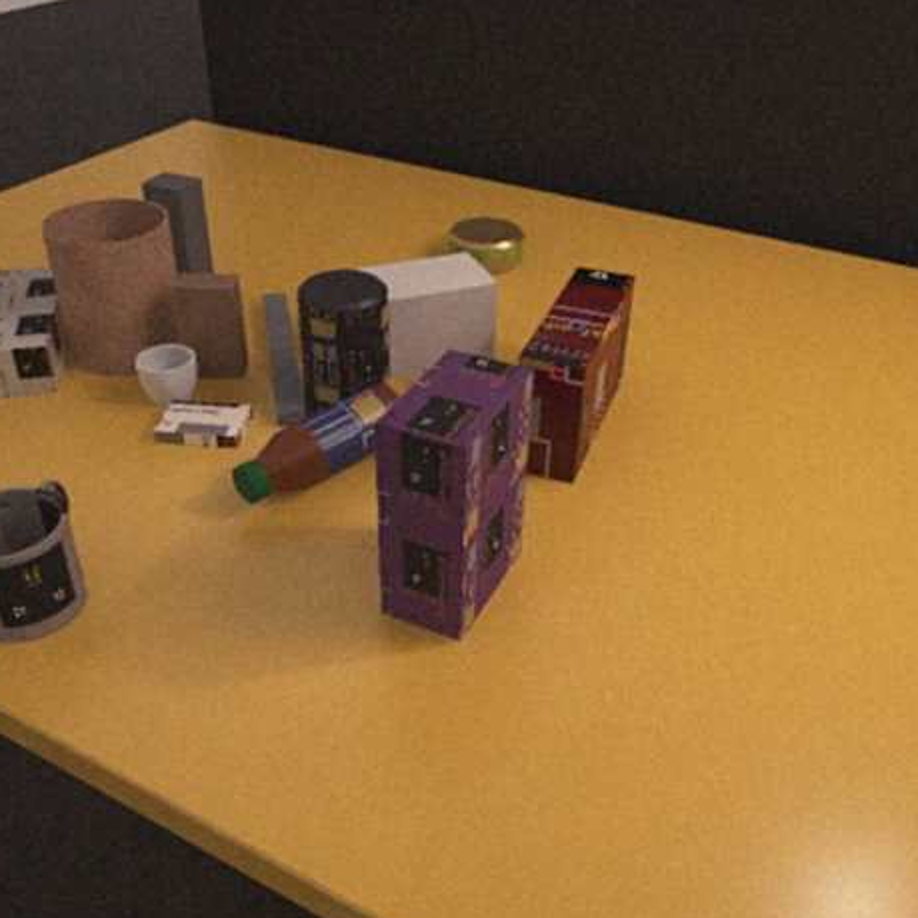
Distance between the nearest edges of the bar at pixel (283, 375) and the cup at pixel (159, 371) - 6.5 centimetres
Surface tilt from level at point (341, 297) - 2°
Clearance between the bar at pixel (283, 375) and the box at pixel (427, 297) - 6.3 centimetres
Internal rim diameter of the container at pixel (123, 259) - 10.3 centimetres
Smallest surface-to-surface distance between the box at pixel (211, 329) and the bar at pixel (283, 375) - 2.0 centimetres
